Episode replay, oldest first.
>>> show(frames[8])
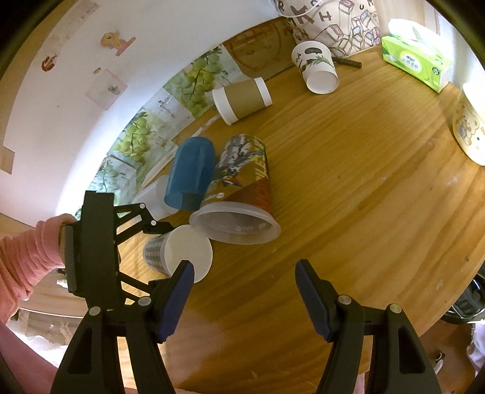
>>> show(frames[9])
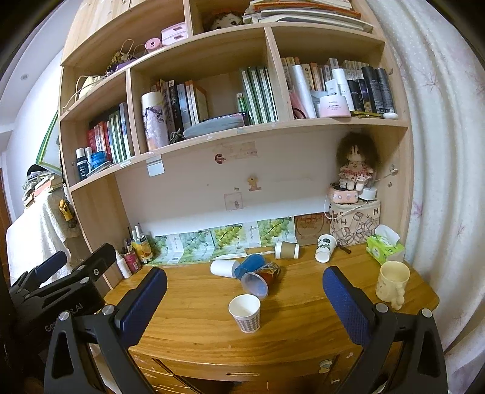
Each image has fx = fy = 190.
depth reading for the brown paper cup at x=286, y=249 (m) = 0.63
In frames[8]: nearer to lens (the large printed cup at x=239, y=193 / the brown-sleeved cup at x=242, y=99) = large printed cup
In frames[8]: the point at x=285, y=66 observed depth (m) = 0.29
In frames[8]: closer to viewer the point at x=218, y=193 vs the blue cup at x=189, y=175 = point at x=218, y=193
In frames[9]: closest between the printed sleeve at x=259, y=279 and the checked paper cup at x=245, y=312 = checked paper cup
